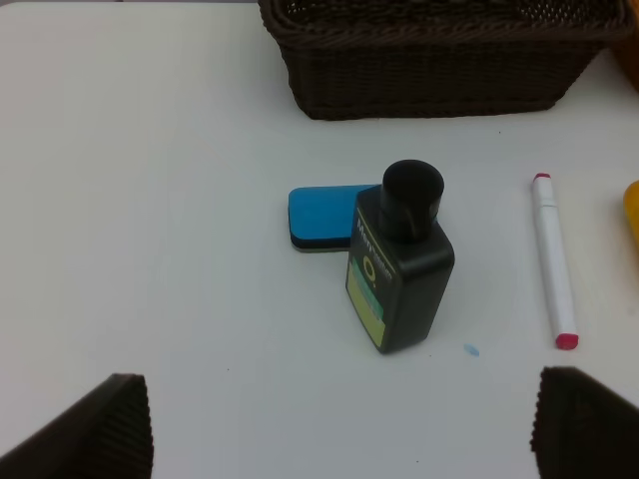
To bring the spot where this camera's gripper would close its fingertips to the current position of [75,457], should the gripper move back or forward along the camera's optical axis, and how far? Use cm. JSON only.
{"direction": "back", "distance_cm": 3.2}

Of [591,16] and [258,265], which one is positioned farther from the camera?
[591,16]

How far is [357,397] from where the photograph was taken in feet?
1.258

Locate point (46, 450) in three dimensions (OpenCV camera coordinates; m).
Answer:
(-0.041, 0.031, 0.090)

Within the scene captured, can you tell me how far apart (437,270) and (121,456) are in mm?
241

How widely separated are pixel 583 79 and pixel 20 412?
542 mm

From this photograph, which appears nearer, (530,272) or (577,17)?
(530,272)

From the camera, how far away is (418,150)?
1.682 feet

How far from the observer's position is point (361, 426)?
0.373 m

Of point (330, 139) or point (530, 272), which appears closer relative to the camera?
point (530, 272)

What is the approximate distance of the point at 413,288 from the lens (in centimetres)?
33.2

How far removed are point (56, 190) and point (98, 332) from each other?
0.431 feet

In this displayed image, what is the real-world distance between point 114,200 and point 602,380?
14.48 inches

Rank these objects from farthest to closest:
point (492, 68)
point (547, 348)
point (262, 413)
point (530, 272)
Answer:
point (492, 68) → point (530, 272) → point (547, 348) → point (262, 413)

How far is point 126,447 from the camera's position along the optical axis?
11.0 cm

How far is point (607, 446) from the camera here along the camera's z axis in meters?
0.095

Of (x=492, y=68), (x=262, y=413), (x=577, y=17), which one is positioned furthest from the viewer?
(x=577, y=17)

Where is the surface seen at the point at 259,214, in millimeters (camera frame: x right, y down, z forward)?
(-50, -23, 463)

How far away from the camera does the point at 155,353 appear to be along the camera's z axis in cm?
39.2

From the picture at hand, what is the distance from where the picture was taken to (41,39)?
0.563m

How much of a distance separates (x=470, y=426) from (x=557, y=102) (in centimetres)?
32.7

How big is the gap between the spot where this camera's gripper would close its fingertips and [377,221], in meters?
0.217

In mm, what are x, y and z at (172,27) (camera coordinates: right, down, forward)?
(-147, -208, 586)

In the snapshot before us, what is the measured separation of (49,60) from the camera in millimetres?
548

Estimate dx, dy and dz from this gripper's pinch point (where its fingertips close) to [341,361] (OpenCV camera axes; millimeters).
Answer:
(8, 47, 273)

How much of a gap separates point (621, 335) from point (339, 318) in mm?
194

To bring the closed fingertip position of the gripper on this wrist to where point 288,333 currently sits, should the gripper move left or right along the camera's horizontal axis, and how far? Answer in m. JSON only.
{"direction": "left", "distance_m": 0.028}
